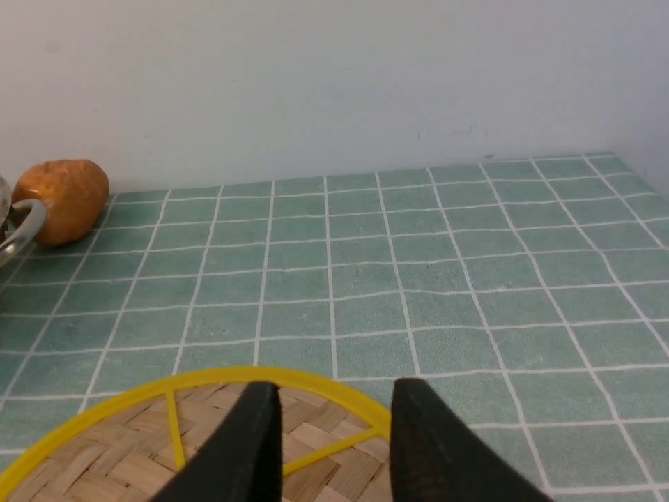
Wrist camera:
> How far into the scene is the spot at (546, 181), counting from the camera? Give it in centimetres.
49.4 cm
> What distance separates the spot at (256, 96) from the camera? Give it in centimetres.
49.0 cm
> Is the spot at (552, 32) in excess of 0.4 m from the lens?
yes
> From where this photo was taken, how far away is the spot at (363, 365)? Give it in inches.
13.2 in
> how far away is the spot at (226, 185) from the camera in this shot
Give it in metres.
0.523 m
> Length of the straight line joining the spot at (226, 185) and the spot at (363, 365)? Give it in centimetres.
24.4 cm
